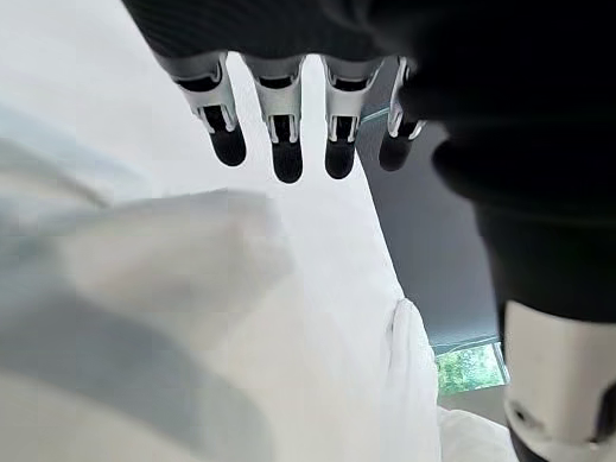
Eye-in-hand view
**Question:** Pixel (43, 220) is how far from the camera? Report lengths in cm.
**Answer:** 12 cm

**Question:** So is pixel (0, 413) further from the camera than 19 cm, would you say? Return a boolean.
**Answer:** false

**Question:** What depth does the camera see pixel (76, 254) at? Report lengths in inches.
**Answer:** 5 in

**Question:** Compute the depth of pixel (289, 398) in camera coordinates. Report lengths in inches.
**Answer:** 8 in

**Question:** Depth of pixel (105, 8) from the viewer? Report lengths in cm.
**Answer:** 17 cm

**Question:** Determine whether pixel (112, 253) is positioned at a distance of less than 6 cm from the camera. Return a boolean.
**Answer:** false

